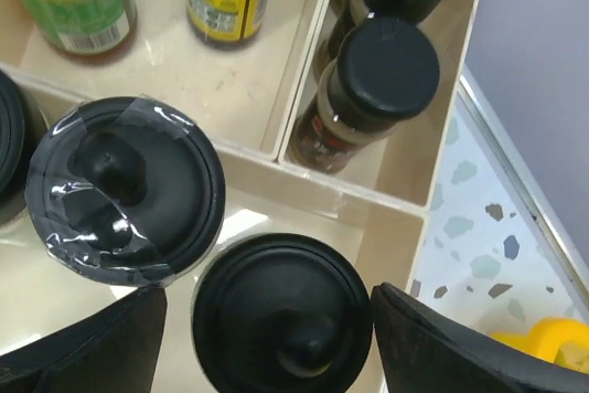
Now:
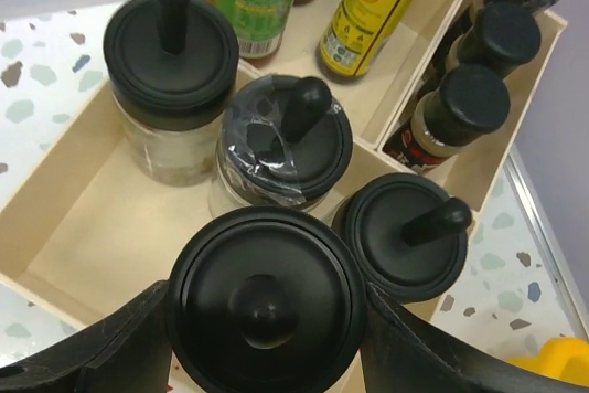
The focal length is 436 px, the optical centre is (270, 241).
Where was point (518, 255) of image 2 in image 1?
[488, 209]
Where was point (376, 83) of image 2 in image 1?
[278, 34]
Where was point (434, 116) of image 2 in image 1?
[339, 102]
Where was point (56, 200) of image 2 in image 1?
out of view
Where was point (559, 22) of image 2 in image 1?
out of view
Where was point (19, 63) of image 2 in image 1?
out of view
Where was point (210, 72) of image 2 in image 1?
out of view
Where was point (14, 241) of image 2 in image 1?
out of view
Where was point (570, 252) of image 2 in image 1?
[547, 182]
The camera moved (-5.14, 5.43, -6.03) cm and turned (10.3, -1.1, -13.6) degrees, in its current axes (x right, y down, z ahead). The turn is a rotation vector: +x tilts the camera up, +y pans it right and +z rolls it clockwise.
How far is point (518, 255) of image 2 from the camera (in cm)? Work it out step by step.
Same point in image 1: (488, 209)
Lens distortion: small
Without the rotation = (488, 209) rotated by (-10.3, 1.1, 13.6) degrees = (494, 342)
Parallax in y = 342 − 255 = 87 px
Pixels from centre = 342 − 241 = 101 px
Depth = (focal length × move down − pixels from centre × move ahead) / parallax = (436 × 5.43 − 101 × (-6.03)) / 87 = (2367.48 − (-609.03)) / 87 = 2976.51 / 87 = 34.2 cm
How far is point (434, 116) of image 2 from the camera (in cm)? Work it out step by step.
Same point in image 1: (339, 102)
Lens distortion: small
Without the rotation = (339, 102) rotated by (-10.3, 1.1, 13.6) degrees = (366, 204)
Parallax in y = 204 − 116 = 88 px
Pixels from centre = 204 − 241 = -37 px
Depth = (focal length × move down − pixels from centre × move ahead) / parallax = (436 × 5.43 − (-37) × (-6.03)) / 88 = (2367.48 − 223.11) / 88 = 2144.37 / 88 = 24.4 cm
